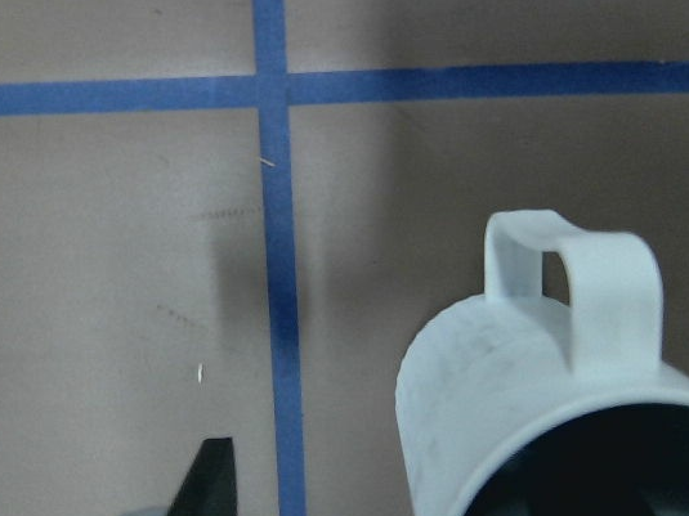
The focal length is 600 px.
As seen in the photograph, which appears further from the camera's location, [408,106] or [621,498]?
[408,106]

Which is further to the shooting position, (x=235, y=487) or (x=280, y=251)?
(x=280, y=251)

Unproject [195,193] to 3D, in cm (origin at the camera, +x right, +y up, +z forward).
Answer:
(-5.1, 2.2, 20.4)

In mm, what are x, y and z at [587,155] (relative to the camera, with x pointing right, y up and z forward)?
(81, 34, 202)

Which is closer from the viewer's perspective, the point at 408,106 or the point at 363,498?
the point at 408,106

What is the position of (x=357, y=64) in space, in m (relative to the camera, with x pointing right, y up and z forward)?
(0.004, 0.062, 0.195)

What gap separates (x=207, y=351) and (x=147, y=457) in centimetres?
4.9

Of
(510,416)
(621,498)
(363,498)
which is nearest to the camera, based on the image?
(621,498)

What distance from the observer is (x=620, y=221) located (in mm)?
206

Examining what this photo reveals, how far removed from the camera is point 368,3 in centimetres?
19.1

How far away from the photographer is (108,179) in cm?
20.3

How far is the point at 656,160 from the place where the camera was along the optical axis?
0.663ft

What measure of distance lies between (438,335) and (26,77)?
0.520 feet

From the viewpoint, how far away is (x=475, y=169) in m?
0.203

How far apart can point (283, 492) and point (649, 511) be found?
15.4 centimetres

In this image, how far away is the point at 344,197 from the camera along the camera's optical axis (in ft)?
0.671

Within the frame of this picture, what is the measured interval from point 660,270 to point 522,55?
8.9cm

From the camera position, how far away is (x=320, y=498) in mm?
230

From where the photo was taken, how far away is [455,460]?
0.135 meters

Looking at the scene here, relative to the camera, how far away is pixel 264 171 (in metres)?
0.203

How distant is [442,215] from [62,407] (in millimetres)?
155

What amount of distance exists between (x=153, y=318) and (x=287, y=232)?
0.058 m

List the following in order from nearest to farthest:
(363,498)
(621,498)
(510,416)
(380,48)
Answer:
(621,498) < (510,416) < (380,48) < (363,498)
